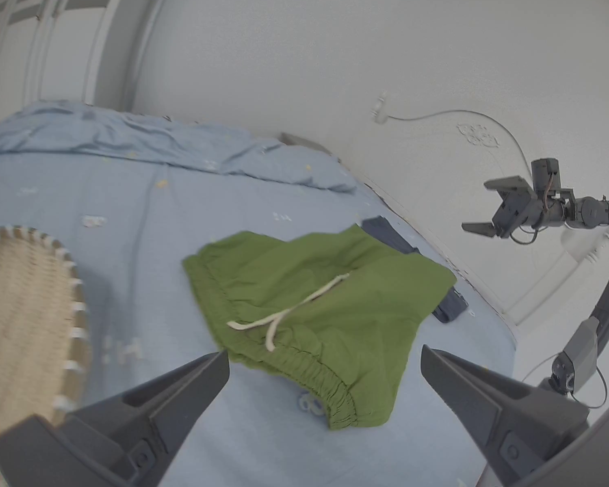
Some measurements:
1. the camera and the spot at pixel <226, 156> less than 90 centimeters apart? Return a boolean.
true
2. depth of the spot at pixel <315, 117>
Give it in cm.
162.3 centimeters
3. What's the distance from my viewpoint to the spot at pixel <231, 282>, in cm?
28.0 centimeters
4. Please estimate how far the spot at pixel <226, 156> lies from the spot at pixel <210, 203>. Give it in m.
0.239 meters
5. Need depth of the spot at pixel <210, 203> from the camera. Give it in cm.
45.5 centimeters
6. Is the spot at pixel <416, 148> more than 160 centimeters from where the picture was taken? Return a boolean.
false
